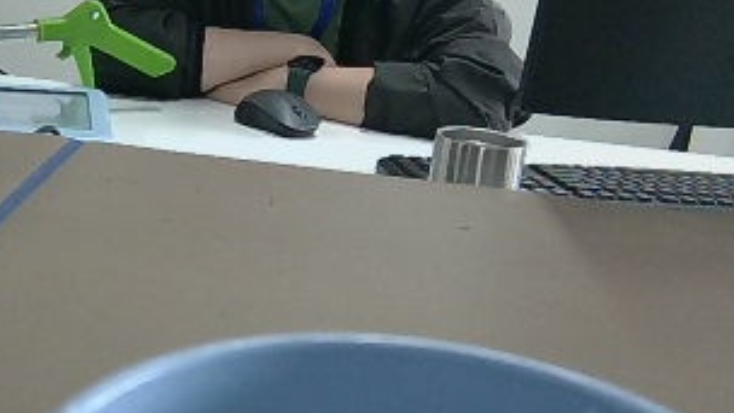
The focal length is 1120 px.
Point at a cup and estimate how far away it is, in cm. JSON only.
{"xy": [472, 155], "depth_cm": 70.1}
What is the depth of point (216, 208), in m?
0.57
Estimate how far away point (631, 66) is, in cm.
73.6
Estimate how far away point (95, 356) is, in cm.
38.5
